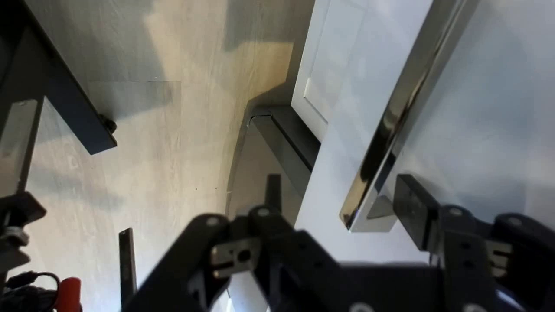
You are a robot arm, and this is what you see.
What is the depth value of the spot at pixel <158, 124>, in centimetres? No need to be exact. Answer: 95 centimetres.
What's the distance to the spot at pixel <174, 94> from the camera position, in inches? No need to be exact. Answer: 36 inches.
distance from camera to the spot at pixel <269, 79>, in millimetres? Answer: 1007 millimetres.
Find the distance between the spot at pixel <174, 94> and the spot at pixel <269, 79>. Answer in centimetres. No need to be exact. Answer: 29 centimetres.
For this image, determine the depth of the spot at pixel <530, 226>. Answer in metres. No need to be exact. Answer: 0.11 metres.
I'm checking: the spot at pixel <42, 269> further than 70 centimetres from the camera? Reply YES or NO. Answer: YES.
